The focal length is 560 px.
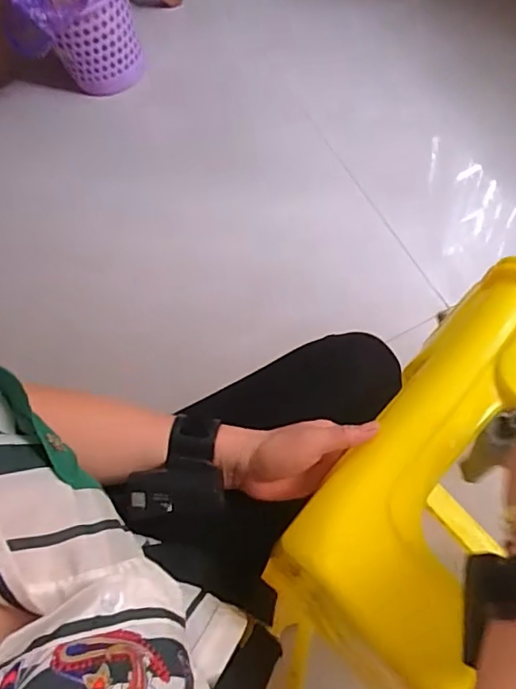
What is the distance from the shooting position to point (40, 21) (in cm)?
108.1

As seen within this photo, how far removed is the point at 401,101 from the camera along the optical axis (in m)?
1.462

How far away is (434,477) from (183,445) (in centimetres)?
19.2

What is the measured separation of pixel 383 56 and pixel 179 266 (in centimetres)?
82.2

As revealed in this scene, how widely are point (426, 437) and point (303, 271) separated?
627 millimetres

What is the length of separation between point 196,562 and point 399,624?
160mm

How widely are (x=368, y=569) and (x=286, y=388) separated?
0.206 metres

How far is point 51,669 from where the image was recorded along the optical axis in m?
0.227

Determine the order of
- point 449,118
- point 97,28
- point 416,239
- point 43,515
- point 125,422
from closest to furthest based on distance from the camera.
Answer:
point 43,515, point 125,422, point 97,28, point 449,118, point 416,239

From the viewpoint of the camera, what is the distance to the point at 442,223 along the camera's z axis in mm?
1605

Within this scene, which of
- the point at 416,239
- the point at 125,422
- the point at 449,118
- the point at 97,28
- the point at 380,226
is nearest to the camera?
the point at 125,422

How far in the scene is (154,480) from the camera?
0.413 metres

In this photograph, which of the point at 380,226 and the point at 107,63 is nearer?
the point at 380,226

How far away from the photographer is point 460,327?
47.0cm

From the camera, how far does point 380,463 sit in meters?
0.405

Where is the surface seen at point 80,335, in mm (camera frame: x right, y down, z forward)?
(-322, -15, 1059)

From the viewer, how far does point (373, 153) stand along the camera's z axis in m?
1.561

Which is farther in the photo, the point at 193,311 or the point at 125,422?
the point at 193,311

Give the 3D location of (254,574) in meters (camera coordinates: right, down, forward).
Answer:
(-0.002, 0.205, 0.496)

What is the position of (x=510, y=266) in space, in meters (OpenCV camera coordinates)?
(0.219, -0.068, 0.469)

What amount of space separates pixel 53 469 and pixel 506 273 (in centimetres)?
38.7

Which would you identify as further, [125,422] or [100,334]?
[100,334]

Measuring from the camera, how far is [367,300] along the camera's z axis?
981 millimetres
